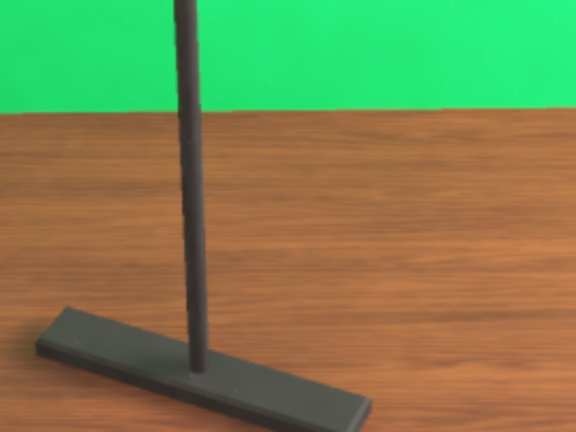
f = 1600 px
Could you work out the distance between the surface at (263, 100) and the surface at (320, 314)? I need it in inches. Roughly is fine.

around 7 inches

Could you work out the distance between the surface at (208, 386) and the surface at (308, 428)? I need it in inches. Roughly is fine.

around 2 inches

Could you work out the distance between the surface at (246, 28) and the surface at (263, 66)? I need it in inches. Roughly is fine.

around 1 inch

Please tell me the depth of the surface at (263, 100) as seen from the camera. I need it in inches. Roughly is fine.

around 37 inches

